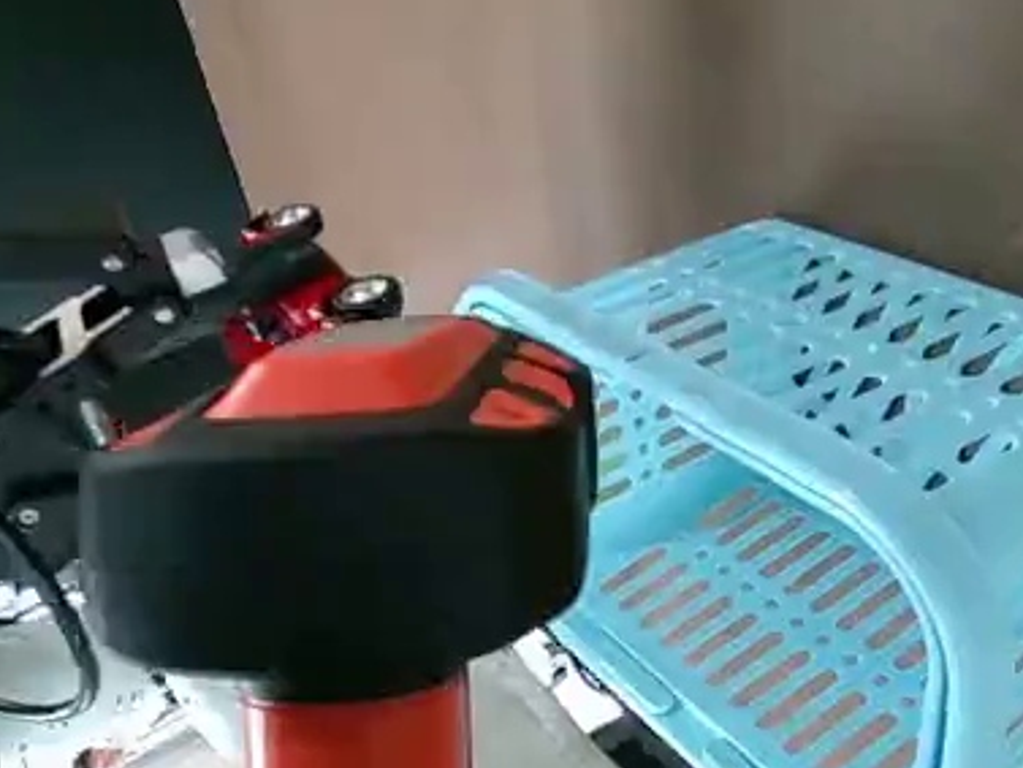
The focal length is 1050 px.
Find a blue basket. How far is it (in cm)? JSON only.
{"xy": [899, 489], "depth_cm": 33.4}
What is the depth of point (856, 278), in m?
0.492
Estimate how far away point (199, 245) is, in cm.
24.8
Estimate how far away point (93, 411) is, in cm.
25.0
